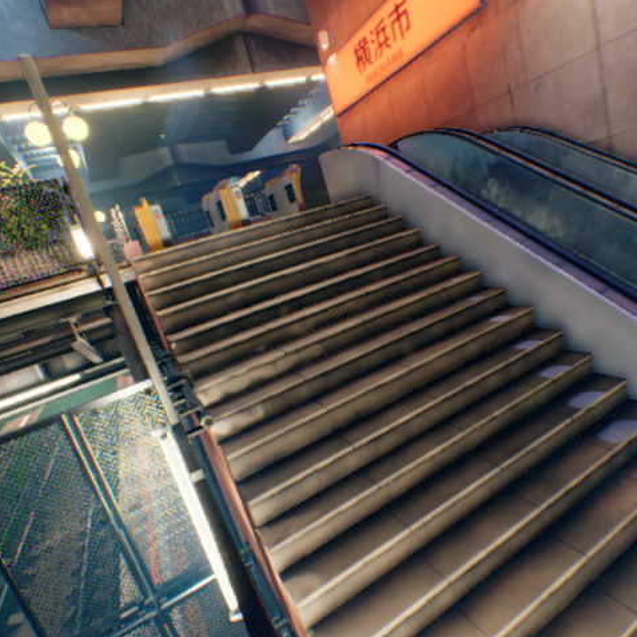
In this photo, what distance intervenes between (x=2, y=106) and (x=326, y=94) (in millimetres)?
22077

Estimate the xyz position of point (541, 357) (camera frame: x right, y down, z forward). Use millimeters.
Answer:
(2591, 451, 4822)

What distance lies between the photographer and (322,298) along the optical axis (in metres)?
5.60

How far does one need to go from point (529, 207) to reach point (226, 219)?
6179 millimetres

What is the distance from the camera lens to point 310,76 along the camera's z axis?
777 inches

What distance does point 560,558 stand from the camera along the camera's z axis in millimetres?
3160

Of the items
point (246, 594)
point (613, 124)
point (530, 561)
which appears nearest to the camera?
point (246, 594)

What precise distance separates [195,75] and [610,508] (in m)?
18.7

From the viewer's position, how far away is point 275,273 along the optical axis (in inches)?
237

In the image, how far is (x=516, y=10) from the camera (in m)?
8.53

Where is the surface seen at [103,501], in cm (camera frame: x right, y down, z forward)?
(-228, 195, 462)

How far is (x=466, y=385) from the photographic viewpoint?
4.34m

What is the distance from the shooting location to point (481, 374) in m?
4.43

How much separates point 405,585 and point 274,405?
1.95 metres

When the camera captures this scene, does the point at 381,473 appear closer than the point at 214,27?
Yes

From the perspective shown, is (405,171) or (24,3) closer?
(405,171)

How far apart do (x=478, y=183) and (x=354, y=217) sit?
2.60 m

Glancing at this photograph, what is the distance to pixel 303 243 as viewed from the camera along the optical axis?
21.6 feet

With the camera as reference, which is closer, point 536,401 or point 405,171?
point 536,401

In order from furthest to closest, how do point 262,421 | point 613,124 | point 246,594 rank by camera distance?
point 613,124, point 262,421, point 246,594

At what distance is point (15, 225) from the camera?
6.16 meters

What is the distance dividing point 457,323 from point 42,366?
707cm

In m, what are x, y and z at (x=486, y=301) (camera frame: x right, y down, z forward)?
(2.16, -0.22, 5.37)
